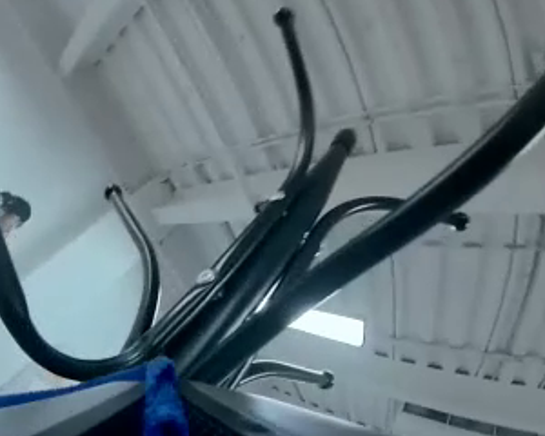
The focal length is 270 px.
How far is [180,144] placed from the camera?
2227mm

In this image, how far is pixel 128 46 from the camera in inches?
70.59

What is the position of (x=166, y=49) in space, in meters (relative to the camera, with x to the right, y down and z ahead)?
(-0.660, -1.221, 1.723)

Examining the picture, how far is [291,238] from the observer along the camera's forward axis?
0.228 meters

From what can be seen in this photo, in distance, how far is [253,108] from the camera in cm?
178.0

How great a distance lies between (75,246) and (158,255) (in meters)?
0.935

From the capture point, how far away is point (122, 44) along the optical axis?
5.871ft

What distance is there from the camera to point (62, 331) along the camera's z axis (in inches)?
65.84

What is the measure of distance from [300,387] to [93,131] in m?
4.248

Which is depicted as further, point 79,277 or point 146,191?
point 146,191

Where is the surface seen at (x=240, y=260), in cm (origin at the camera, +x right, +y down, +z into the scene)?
(-2.2, 3.0, 19.5)

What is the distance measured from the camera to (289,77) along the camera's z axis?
5.153ft

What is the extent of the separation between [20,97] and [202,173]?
1.705 metres

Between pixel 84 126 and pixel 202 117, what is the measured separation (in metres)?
1.097

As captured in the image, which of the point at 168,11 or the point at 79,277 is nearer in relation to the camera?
the point at 168,11

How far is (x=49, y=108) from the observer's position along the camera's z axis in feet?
5.680

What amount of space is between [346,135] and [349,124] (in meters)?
1.319

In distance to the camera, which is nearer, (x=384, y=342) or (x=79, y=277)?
(x=79, y=277)

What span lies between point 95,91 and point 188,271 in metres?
2.094

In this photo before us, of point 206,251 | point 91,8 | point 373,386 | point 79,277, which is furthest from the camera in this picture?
point 206,251

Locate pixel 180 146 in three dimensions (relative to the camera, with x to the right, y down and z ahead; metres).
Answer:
(-0.746, -0.630, 2.241)

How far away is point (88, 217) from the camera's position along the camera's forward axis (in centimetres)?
201.9

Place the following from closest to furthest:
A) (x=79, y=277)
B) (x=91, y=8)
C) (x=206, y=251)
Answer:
(x=91, y=8)
(x=79, y=277)
(x=206, y=251)
